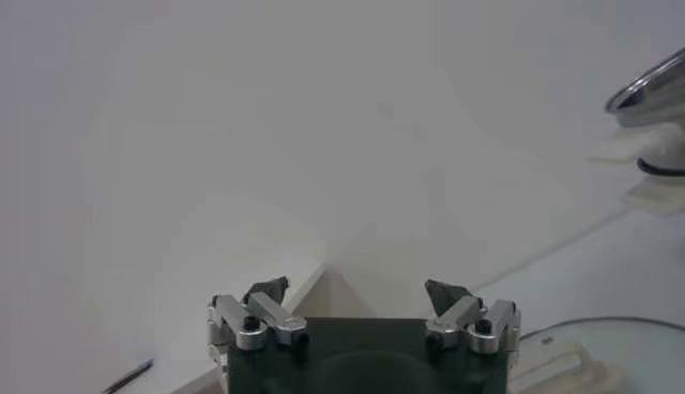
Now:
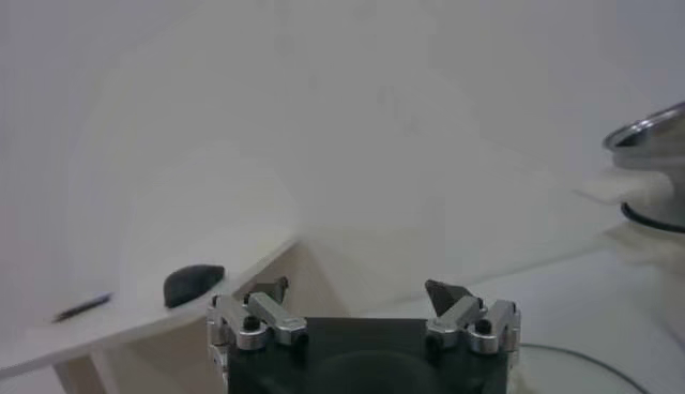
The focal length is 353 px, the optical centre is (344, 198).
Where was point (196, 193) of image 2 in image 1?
[220, 242]
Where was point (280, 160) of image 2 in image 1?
[295, 193]
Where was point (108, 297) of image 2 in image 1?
[151, 362]
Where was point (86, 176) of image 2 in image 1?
[112, 247]
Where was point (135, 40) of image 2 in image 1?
[139, 110]
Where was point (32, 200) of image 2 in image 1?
[64, 281]
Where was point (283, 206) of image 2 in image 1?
[306, 237]
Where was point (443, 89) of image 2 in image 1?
[437, 94]
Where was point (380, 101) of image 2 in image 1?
[379, 117]
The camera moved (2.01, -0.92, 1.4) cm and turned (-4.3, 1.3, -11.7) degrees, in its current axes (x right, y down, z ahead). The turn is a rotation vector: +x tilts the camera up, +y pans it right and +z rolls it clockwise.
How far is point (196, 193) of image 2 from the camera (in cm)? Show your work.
In image 1: (220, 242)
Lens distortion: small
Without the rotation = (220, 242) rotated by (4.3, -1.3, 11.7) degrees = (208, 189)
Parallax in x = 208 - 196 = 12 px
Pixels from centre = 208 - 344 = -136 px
Depth = (focal length * move right - pixels from centre * move ahead) / parallax = (353 * 2.01 - (-136) * 1.4) / 12 = (709.53 - (-190.4)) / 12 = 899.93 / 12 = 75.0 cm
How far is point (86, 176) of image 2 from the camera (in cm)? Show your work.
In image 1: (112, 247)
Lens distortion: small
Without the rotation = (112, 247) rotated by (4.3, -1.3, 11.7) degrees = (99, 172)
Parallax in x = 99 - 86 = 13 px
Pixels from centre = 99 - 344 = -245 px
Depth = (focal length * move right - pixels from centre * move ahead) / parallax = (353 * 2.01 - (-245) * 1.4) / 13 = (709.53 - (-343)) / 13 = 1052.53 / 13 = 81.0 cm
